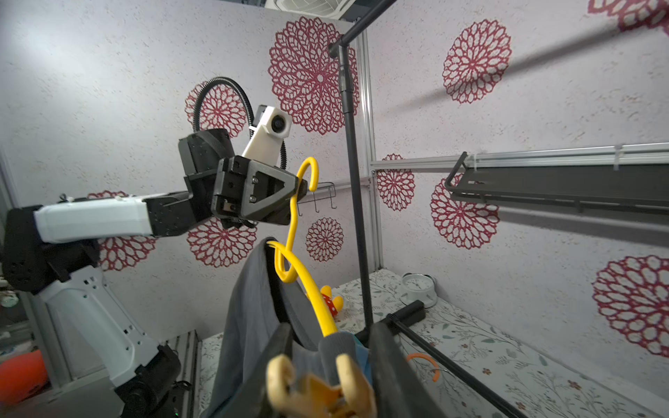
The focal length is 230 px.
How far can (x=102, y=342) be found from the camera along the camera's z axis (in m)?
0.393

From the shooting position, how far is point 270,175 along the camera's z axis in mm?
264

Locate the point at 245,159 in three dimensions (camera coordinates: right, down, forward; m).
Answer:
(-0.102, -0.050, 0.275)

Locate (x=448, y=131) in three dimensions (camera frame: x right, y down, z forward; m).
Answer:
(0.335, -0.196, 0.670)

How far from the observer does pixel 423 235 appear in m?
0.822

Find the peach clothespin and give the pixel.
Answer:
(318, 393)

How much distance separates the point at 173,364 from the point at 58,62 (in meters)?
0.705

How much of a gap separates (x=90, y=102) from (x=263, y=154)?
61.8 cm

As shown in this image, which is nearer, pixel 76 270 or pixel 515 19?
pixel 76 270

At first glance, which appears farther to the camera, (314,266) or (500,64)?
(314,266)

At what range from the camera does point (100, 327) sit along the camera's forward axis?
15.40 inches

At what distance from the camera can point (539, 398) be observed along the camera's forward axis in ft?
1.443

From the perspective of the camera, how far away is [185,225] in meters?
0.341

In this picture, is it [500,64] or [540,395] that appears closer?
[540,395]

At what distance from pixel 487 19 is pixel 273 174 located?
621 millimetres

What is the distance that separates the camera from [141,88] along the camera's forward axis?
63.1 cm

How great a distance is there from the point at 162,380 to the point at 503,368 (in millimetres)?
689

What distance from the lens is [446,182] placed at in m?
0.577
